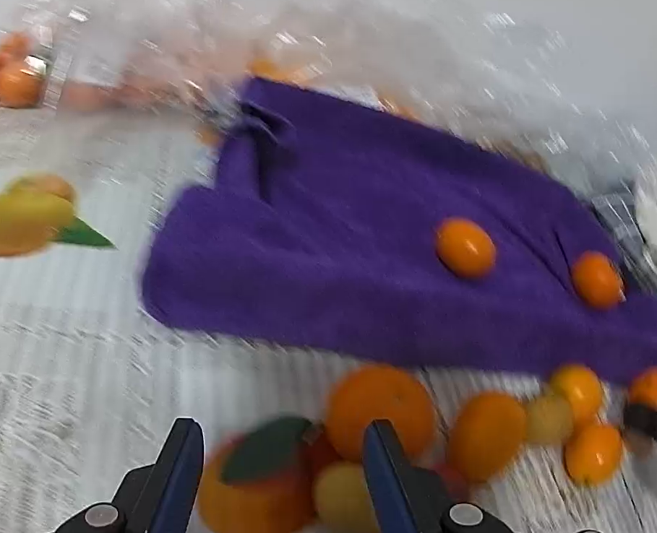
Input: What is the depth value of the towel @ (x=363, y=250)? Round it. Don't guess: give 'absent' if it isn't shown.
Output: Approximately 0.24 m.
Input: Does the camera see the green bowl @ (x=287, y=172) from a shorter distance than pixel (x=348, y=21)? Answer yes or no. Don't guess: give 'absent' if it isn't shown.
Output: absent
